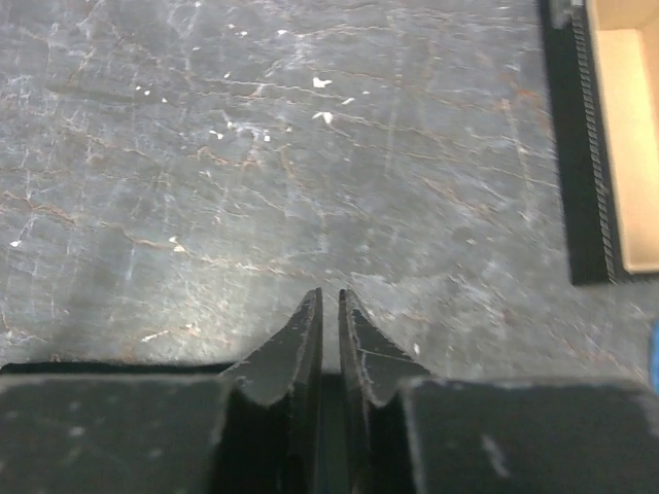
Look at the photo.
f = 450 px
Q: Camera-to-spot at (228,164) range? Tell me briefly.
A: 0.293 m.
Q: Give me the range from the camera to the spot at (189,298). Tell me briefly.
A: I'd say 0.282 m.
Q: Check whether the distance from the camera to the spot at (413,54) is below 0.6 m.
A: Yes
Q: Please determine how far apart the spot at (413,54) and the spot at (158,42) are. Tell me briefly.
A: I'd say 0.175 m.
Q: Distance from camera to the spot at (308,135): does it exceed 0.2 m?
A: Yes
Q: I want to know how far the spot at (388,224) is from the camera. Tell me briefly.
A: I'd estimate 0.282 m.
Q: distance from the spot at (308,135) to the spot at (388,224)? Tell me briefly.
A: Roughly 0.079 m.
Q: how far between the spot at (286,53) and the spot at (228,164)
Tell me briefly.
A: That's roughly 0.086 m.
